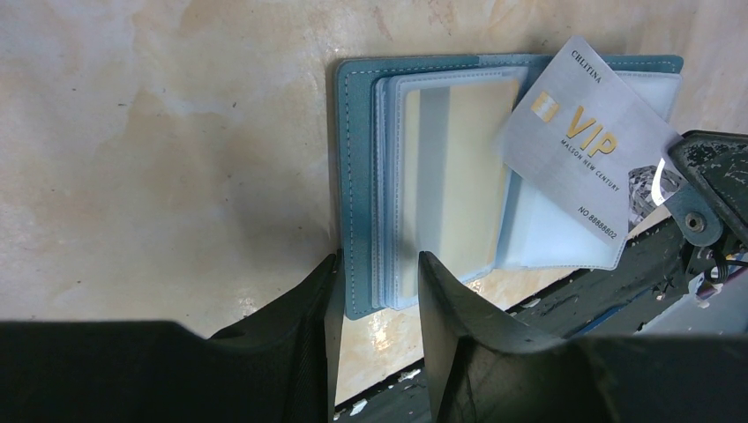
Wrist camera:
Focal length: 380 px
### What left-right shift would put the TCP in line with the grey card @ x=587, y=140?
right 9cm

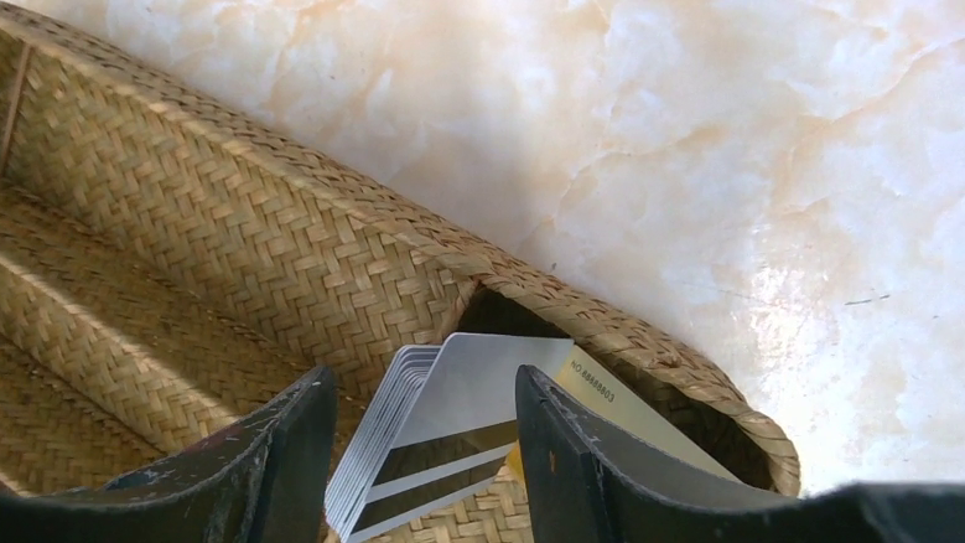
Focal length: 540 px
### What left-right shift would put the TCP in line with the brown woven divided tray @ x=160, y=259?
left 13cm

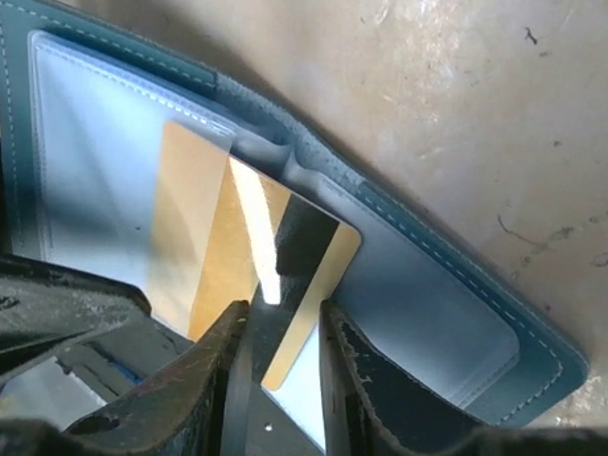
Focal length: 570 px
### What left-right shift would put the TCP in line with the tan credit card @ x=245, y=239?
left 1cm

